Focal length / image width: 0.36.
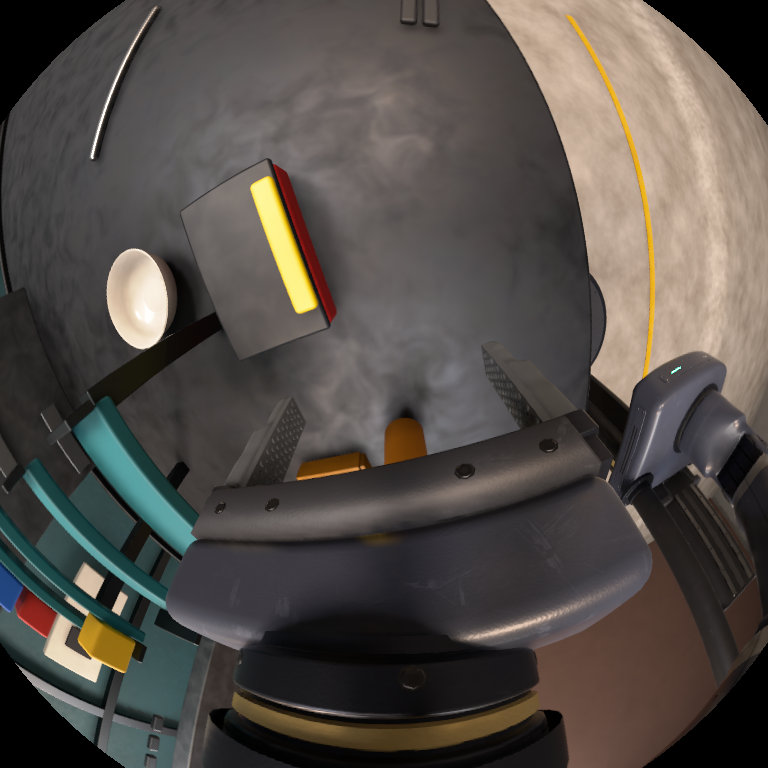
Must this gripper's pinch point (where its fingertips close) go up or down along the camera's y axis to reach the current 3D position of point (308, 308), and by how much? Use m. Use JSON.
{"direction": "up", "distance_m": 0.067}

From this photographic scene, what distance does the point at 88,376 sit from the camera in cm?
34.6

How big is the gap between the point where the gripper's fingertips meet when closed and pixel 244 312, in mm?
178

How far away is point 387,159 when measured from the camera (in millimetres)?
223

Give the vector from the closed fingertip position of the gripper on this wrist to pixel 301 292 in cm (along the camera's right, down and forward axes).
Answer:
(-7.2, -7.9, 6.6)

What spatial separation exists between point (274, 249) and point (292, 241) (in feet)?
0.06

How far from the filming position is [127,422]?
0.40m

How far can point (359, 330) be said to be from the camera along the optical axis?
31.5 cm

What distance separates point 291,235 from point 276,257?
0.074 ft

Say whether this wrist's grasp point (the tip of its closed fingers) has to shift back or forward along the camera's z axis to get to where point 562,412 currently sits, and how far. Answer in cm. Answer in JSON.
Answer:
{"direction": "back", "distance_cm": 7.8}

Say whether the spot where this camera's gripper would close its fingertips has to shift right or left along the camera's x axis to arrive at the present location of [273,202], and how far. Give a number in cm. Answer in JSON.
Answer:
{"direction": "left", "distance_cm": 9.3}

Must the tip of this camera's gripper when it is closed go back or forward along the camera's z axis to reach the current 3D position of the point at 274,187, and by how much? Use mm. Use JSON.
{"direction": "forward", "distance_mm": 24}

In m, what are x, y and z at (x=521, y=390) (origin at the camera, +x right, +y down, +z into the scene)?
(0.052, 0.002, 0.098)

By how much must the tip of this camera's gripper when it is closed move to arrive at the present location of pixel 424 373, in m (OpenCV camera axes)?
(0.048, -0.014, 0.184)

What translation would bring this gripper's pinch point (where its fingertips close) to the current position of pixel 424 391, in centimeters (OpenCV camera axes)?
(5.0, 0.8, 19.6)

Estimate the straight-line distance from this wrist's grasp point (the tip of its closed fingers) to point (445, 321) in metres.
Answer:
0.18

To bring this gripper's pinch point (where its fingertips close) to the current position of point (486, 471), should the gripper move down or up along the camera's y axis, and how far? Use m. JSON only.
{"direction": "down", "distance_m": 0.018}

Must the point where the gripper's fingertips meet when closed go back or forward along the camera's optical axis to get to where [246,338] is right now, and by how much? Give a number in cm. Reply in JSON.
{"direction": "forward", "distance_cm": 10.0}

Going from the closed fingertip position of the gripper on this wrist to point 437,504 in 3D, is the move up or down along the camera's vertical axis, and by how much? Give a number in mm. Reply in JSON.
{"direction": "down", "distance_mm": 24}

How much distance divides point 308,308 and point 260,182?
4.84 inches
